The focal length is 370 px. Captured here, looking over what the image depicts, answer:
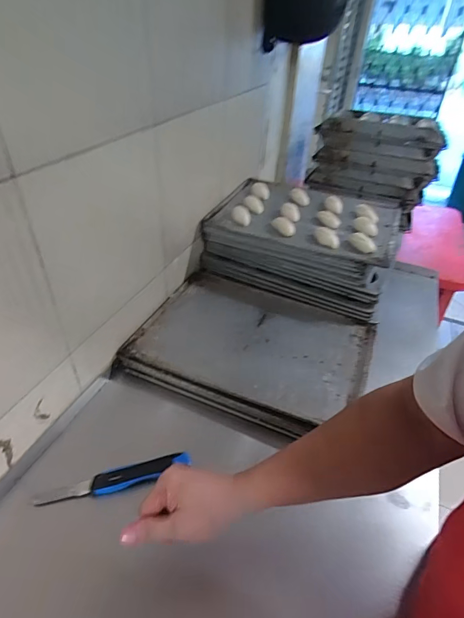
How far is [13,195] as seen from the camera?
449 mm

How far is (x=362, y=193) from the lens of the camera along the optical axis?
4.669ft

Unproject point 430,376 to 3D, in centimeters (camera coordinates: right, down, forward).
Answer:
(19.1, 6.5, 35.9)

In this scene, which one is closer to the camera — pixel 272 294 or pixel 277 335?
pixel 277 335

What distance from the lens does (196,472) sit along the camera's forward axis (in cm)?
43.1

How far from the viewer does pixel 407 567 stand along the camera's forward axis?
0.506 m

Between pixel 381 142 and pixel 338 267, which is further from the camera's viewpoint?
pixel 381 142

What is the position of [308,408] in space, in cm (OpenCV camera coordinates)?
(13.4, 17.5, 65.4)

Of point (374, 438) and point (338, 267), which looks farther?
point (338, 267)

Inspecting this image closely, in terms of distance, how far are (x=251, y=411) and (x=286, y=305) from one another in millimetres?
326

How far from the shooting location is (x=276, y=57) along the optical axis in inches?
44.16

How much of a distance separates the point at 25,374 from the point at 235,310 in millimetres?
463

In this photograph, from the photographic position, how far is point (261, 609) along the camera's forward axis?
0.492 metres

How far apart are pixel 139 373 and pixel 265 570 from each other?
403 mm

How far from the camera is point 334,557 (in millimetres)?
525

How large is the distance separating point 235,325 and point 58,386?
1.254 feet

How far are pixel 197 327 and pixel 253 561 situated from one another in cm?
44.6

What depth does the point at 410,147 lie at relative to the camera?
4.244 feet

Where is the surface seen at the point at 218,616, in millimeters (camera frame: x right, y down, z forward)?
(-18, 402, 486)

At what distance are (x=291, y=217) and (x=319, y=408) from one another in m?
0.522

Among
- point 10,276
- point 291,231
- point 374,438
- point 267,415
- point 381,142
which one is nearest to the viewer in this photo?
point 374,438

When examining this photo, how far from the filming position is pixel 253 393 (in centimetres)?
67.6

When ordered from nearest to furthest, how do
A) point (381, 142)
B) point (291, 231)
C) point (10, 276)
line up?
point (10, 276)
point (291, 231)
point (381, 142)
